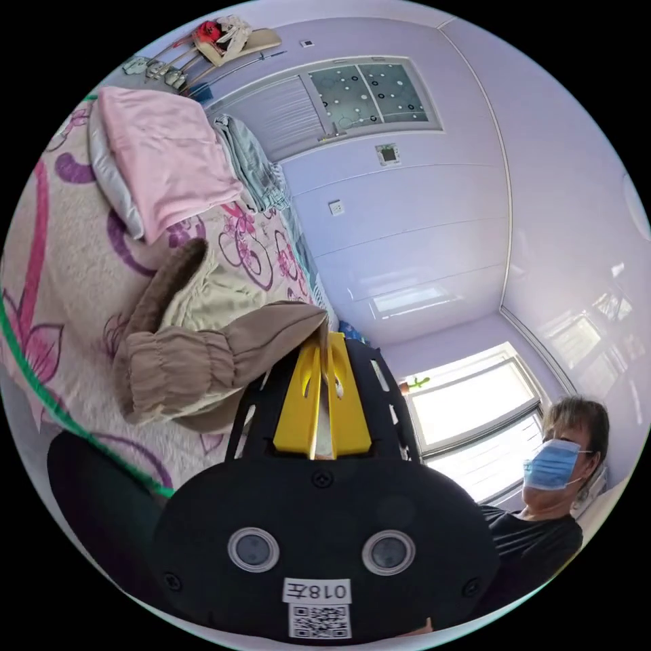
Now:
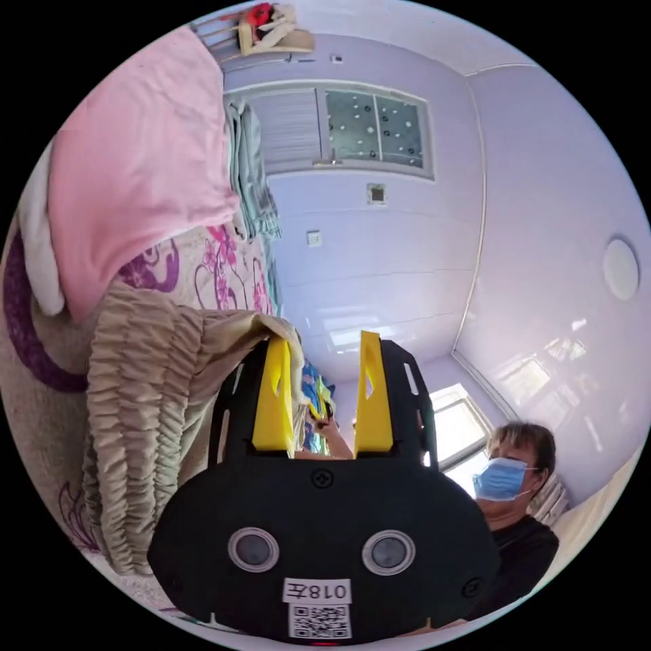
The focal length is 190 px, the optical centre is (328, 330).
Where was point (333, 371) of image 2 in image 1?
[378, 335]
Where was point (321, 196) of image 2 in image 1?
[334, 168]
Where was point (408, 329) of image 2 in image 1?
[451, 286]
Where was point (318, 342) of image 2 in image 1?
[361, 306]
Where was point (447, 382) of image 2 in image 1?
[495, 341]
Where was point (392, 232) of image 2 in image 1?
[412, 188]
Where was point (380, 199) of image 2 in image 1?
[393, 158]
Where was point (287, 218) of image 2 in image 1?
[306, 194]
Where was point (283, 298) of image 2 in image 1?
[317, 267]
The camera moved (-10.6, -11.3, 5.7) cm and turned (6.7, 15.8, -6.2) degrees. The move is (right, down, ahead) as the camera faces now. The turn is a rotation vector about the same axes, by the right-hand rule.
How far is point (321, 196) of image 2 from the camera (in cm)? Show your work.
Match in image 1: (334, 168)
Lens distortion: too large to triangulate
Depth by eye ≈ 117.0 cm
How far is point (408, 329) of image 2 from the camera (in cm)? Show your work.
Match in image 1: (451, 286)
Lens distortion: too large to triangulate
Depth by eye ≈ 195.8 cm
